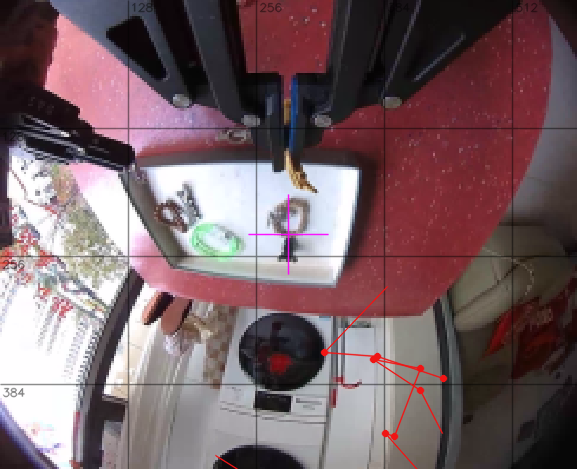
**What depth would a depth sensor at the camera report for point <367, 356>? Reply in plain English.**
Judging by eye, point <367, 356> is 106.4 centimetres from the camera.

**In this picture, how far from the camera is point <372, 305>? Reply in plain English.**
Judging by eye, point <372, 305> is 44.6 centimetres from the camera.

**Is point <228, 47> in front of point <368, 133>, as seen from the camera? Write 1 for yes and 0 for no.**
1

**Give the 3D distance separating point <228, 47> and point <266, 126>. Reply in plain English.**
A string stretched from point <228, 47> to point <266, 126> would measure 4.0 centimetres.

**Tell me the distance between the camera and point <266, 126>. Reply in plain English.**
Along the camera's viewing axis, point <266, 126> is 8.5 centimetres out.

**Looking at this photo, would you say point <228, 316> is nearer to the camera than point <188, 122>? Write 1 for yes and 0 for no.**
0

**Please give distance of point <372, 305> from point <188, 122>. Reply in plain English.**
The distance of point <372, 305> from point <188, 122> is about 48.3 centimetres.

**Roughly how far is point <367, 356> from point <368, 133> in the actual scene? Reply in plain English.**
As the crow flies, point <367, 356> to point <368, 133> is 129.1 centimetres.

